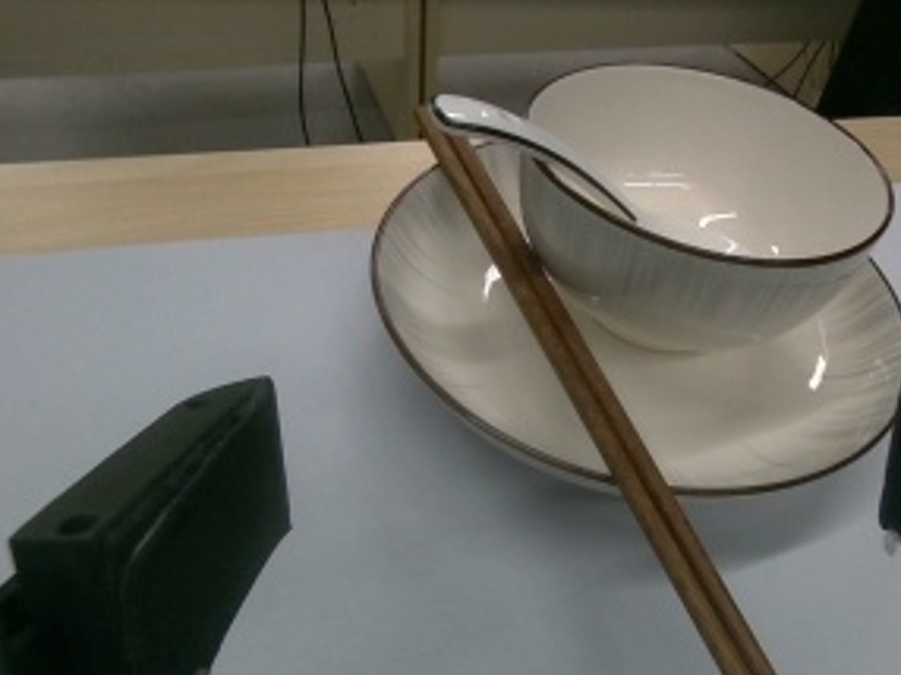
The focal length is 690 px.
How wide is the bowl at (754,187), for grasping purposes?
Somewhere near 10.6 centimeters.

